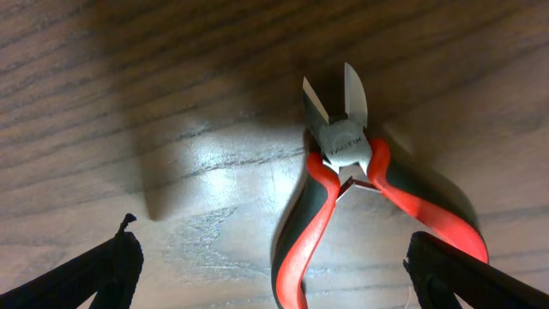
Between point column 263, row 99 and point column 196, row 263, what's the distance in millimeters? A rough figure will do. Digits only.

78

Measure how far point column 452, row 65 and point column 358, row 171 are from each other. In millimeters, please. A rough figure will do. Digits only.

41

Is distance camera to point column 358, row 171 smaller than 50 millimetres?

no

